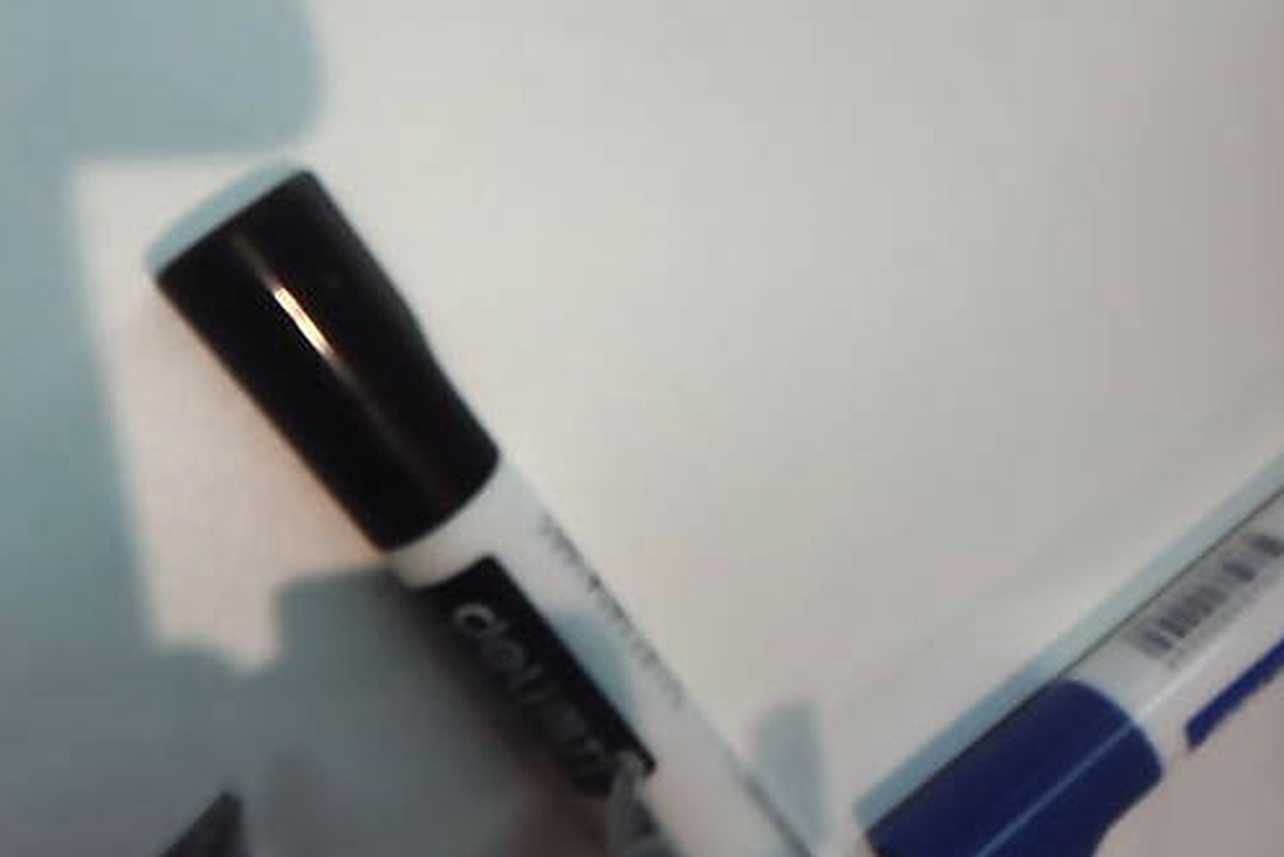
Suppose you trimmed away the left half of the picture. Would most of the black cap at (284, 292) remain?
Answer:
no
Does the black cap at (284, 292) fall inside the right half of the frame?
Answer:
no
